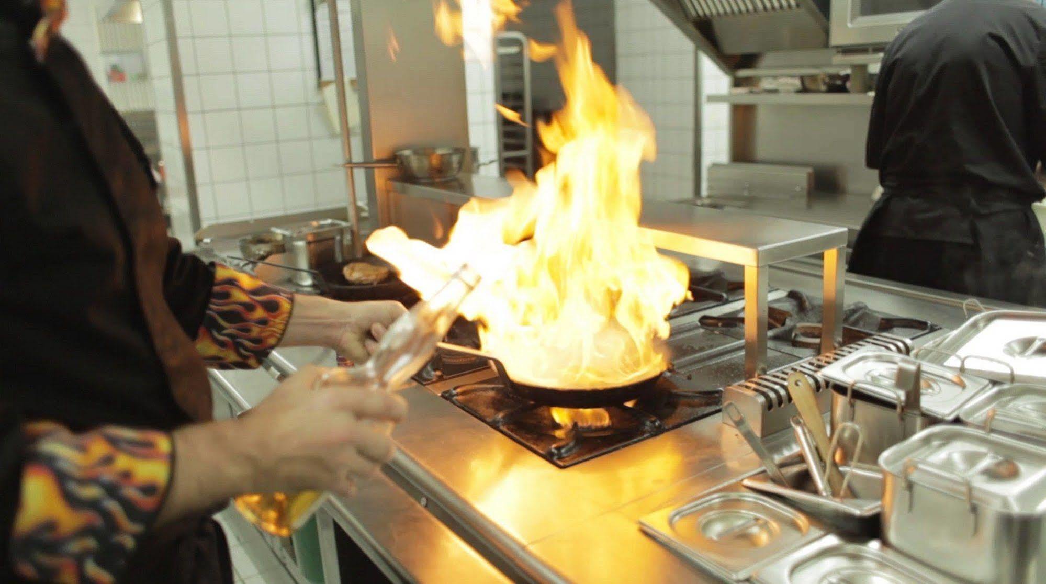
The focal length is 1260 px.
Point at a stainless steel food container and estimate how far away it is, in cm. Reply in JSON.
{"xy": [888, 402], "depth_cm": 162.1}
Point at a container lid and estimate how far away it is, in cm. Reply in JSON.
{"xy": [885, 372], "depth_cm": 169.9}
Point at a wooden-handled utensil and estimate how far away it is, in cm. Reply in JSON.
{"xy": [814, 424], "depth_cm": 170.2}
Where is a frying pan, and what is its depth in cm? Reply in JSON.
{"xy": [564, 392], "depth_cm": 186.2}
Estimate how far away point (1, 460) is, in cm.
121.1
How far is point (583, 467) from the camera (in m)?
1.768
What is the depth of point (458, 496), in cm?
170.8
